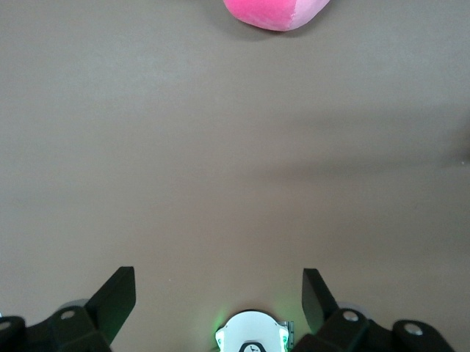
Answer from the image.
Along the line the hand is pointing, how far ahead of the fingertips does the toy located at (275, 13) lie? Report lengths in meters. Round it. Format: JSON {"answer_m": 0.28}
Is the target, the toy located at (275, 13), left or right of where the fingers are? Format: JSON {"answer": "right"}
